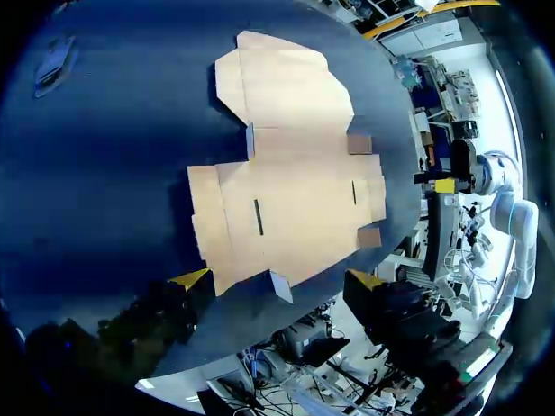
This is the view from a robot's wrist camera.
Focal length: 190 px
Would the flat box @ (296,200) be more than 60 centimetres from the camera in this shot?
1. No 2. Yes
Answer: 1
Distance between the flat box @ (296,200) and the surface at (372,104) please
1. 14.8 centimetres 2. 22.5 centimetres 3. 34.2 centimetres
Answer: 3
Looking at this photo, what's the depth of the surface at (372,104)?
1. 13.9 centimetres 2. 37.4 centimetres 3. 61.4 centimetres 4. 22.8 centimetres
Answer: 2
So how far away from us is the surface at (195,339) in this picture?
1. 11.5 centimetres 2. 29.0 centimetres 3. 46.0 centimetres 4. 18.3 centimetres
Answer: 4
